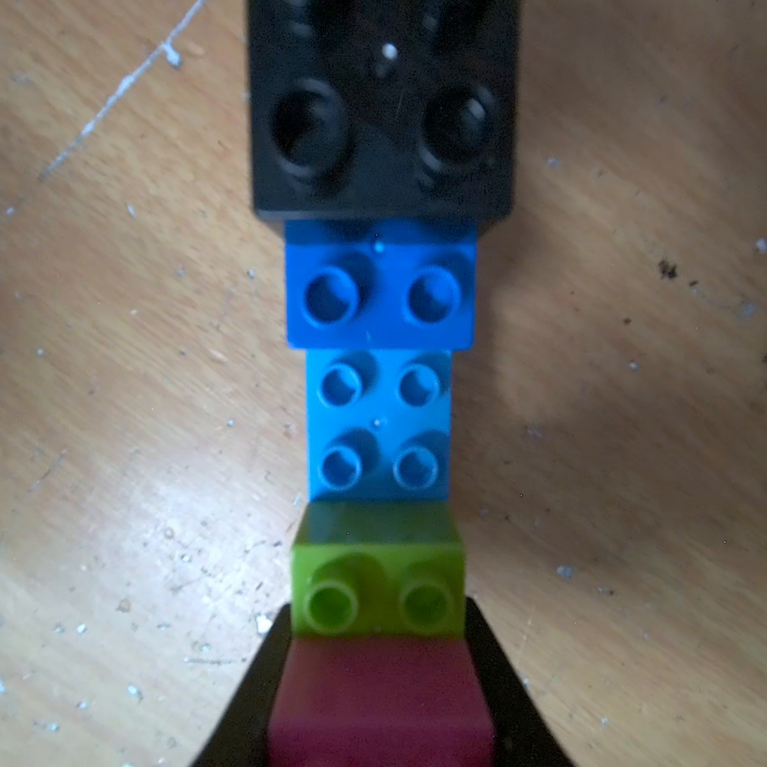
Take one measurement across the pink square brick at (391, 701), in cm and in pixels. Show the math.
Real span ≈ 3.0 cm
Edge pixels: (275, 701), (485, 701)
Apparent span = 485 − 275 = 210 px
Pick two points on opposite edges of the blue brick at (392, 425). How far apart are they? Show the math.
Real span ≈ 2.8 cm
Edge pixels: (307, 425), (450, 425)
Apparent span = 450 − 307 = 143 px
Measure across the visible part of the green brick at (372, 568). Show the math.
Real span ≈ 2.8 cm
Edge pixels: (291, 568), (464, 569)
Apparent span = √((464 − 291)² + (569 − 568)²) = 173 px
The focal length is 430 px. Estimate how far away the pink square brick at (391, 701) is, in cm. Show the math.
Distance = focal length × real span / apparent span = 430 × 3.0 / 210 = 6.1 cm
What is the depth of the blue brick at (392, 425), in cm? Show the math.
Distance = focal length × real span / apparent span = 430 × 2.8 / 143 = 8.4 cm
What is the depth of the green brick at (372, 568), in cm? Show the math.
Distance = focal length × real span / apparent span = 430 × 2.8 / 173 = 7.0 cm
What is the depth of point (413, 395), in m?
0.084
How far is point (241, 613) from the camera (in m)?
0.122
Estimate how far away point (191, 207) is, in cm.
11.0
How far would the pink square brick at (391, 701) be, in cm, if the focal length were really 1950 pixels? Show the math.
Distance = focal length × real span / apparent span = 1950 × 3.0 / 210 = 27.9 cm
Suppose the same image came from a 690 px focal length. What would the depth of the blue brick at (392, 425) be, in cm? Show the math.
Distance = focal length × real span / apparent span = 690 × 2.8 / 143 = 13.5 cm
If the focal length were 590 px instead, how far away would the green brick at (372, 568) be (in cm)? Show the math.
Distance = focal length × real span / apparent span = 590 × 2.8 / 173 = 9.5 cm
